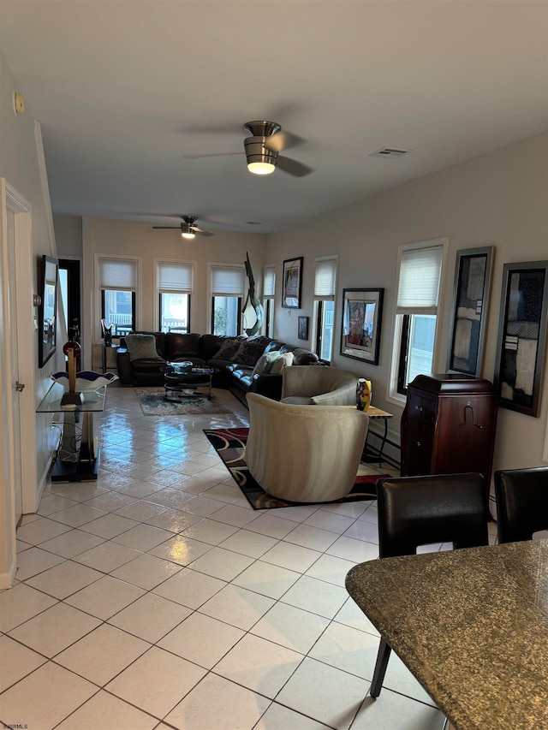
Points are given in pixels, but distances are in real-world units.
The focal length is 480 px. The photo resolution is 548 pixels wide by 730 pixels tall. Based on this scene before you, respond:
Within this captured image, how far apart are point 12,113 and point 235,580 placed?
2963 mm

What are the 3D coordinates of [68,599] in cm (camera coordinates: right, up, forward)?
(-107, -121, 250)

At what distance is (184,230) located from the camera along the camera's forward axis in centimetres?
717

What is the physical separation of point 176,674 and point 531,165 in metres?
3.66

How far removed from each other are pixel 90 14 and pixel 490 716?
2797mm

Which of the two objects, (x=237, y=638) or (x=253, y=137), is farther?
(x=253, y=137)

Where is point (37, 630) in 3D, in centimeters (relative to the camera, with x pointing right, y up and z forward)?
(-111, -124, 226)

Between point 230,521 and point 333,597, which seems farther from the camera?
point 230,521

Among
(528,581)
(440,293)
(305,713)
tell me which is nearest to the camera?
(528,581)

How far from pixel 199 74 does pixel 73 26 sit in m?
0.65

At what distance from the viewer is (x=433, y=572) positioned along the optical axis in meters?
1.43

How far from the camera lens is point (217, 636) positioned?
2283 mm

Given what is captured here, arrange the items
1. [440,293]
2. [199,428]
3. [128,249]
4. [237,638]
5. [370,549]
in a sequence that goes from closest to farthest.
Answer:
1. [237,638]
2. [370,549]
3. [440,293]
4. [199,428]
5. [128,249]

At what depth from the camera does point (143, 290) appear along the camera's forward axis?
29.0 feet

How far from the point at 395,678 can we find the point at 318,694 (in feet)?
1.18

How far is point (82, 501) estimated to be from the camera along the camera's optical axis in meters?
3.70

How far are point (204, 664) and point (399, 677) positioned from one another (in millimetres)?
850

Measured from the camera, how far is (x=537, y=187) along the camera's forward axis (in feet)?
10.6

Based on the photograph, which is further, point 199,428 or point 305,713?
point 199,428

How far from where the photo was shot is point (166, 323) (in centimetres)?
920

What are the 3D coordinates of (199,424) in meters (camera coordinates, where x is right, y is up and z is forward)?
(-0.94, -0.74, 6.05)

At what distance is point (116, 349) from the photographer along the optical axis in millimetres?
8586

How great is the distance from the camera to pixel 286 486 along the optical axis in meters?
3.74
